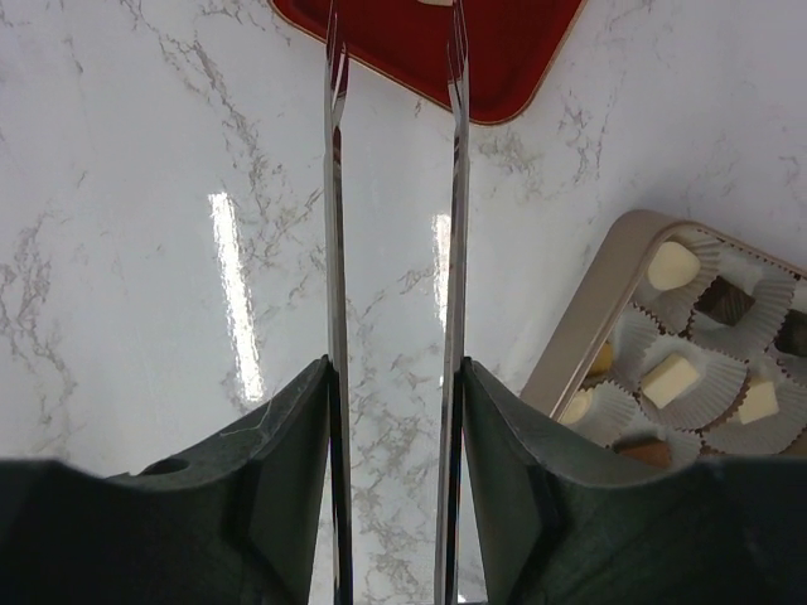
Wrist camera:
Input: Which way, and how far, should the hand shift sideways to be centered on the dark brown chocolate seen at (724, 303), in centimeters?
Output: For the dark brown chocolate seen at (724, 303): 21.9 cm to the right.
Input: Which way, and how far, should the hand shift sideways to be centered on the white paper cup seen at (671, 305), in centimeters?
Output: For the white paper cup seen at (671, 305): 18.2 cm to the right.
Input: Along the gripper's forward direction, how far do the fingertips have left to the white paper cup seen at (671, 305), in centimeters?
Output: Approximately 12.8 cm.
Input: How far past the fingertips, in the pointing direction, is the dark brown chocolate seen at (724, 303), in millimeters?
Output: 130 mm ahead.
